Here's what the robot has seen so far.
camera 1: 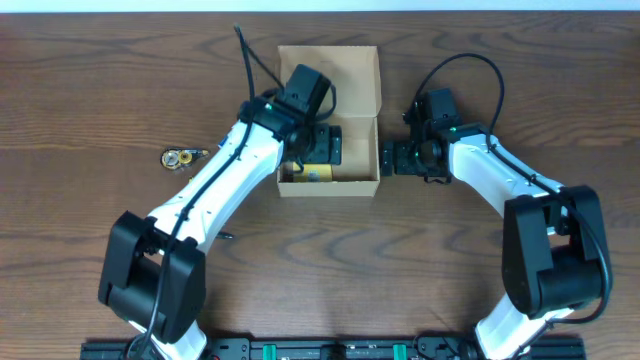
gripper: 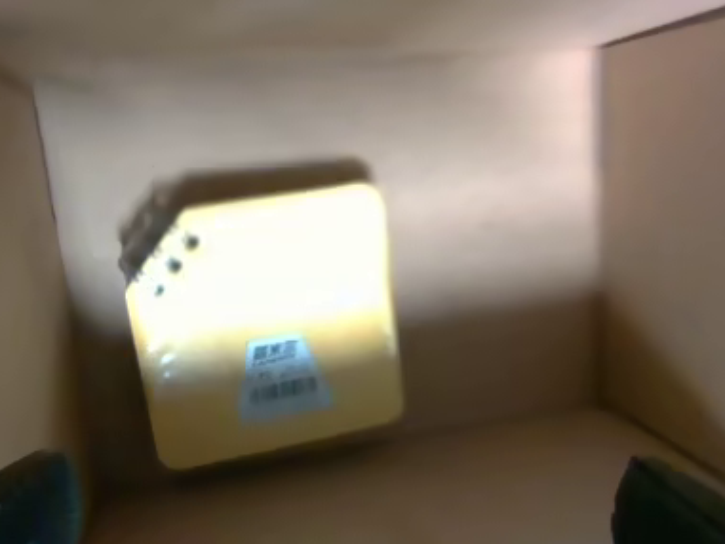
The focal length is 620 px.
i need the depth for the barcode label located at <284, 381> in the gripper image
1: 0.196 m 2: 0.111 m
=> 1: 0.196 m
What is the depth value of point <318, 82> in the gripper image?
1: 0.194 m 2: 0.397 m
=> 1: 0.194 m
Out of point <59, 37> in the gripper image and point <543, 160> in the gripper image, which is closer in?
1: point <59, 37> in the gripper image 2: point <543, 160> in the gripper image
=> 1: point <59, 37> in the gripper image
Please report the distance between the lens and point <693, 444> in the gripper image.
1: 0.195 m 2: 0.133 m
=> 1: 0.195 m
